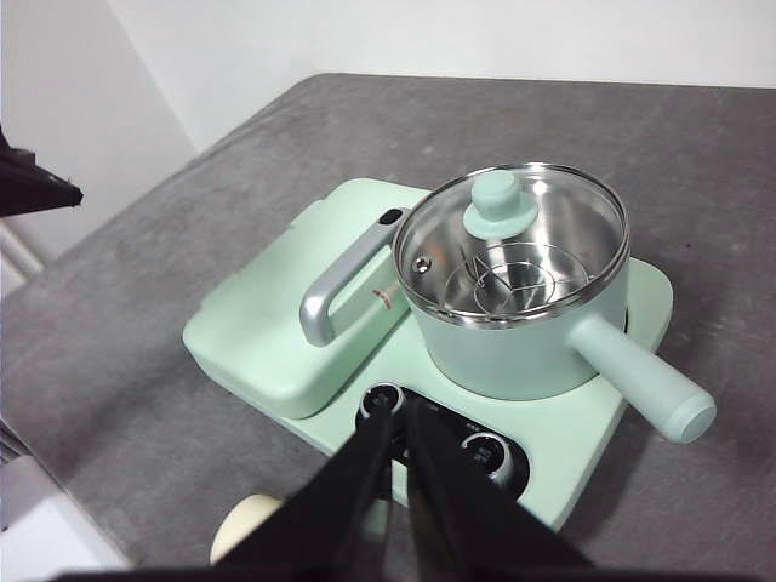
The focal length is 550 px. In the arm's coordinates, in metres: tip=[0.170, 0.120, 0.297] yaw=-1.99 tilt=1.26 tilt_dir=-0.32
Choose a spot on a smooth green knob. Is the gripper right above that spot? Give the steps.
Smooth green knob: at (497, 200)
Spot straight below the gripper: below the picture
Offset right in the picture ≈ 0.038 m
Offset up in the picture ≈ 0.214 m
Picture right, in the arm's axes = (cos(yaw), sin(yaw)) = (cos(-1.99), sin(-1.99)) = (-0.407, -0.913)
Picture up, in the arm's axes = (-sin(yaw), cos(yaw)) = (0.913, -0.407)
Move = offset right · picture right + offset up · picture up = 0.038 · (-0.407, -0.913) + 0.214 · (0.913, -0.407) = (0.180, -0.122) m
New position = tip + move = (0.170, 0.120) + (0.180, -0.122) = (0.350, -0.002) m
Distance to move = √(0.180² + (-0.122)²) = 0.217 m
Lined up (within 0.02 m)? 0.217 ≥ 0.02, so no
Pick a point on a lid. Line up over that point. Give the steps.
Lid: at (512, 243)
Spot straight below the gripper: below the picture
Offset right in the picture ≈ 0.042 m
Offset up in the picture ≈ 0.221 m
Picture right, in the arm's axes = (cos(yaw), sin(yaw)) = (cos(-1.99), sin(-1.99)) = (-0.407, -0.913)
Picture up, in the arm's axes = (-sin(yaw), cos(yaw)) = (0.913, -0.407)
Move = offset right · picture right + offset up · picture up = 0.042 · (-0.407, -0.913) + 0.221 · (0.913, -0.407) = (0.185, -0.128) m
New position = tip + move = (0.170, 0.120) + (0.185, -0.128) = (0.355, -0.008) m
Distance to move = √(0.185² + (-0.128)²) = 0.225 m
Lined up before moving (within 0.02 m)? 0.225 ≥ 0.02, so no
